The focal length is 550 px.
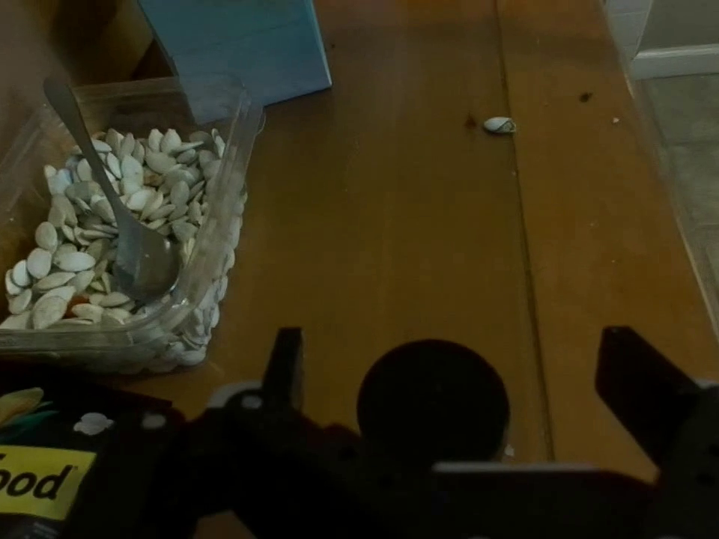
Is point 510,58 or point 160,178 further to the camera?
point 510,58

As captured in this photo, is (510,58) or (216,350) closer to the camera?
(216,350)

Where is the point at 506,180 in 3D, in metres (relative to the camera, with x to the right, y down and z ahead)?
(0.089, -0.054, 0.335)

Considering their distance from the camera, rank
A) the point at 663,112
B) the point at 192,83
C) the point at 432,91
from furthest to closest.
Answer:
the point at 663,112 > the point at 432,91 > the point at 192,83

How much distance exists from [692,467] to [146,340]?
0.228 meters

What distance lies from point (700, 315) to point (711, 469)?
0.676 feet

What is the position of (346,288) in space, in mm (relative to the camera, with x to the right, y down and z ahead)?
(-7, 11, 303)

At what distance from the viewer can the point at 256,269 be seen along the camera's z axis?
1.050ft

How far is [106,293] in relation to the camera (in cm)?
28.3

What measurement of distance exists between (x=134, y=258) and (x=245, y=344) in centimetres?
7.2

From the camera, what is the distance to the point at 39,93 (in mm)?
358

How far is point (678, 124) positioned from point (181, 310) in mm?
1680

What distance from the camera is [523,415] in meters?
0.246

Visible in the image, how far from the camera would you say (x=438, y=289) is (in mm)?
294

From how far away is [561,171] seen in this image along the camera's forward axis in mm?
332

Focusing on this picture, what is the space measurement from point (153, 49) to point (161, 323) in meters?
0.338

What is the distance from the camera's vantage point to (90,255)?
30.0cm

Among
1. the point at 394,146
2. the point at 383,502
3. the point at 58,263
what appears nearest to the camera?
the point at 383,502

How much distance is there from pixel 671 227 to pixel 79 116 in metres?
0.341

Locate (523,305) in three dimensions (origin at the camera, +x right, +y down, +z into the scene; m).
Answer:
(0.083, 0.018, 0.281)

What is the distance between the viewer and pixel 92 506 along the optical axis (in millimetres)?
85

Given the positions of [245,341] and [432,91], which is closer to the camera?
[245,341]

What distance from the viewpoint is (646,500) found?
79 millimetres
